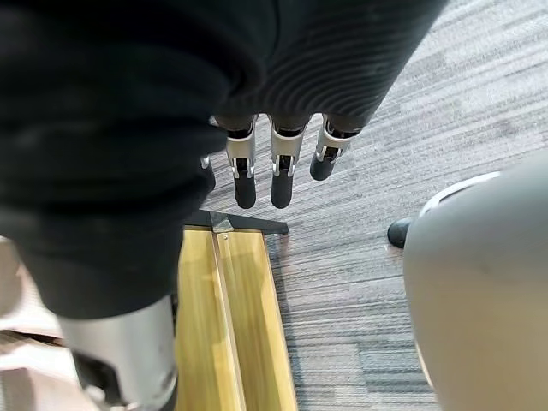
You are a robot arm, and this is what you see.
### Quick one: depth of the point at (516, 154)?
42.9cm

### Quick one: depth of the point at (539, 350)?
10.8cm

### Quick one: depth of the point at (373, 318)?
52.2cm

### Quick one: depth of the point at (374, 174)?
52.9cm

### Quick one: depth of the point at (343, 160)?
55.6cm

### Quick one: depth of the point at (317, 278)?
57.4cm

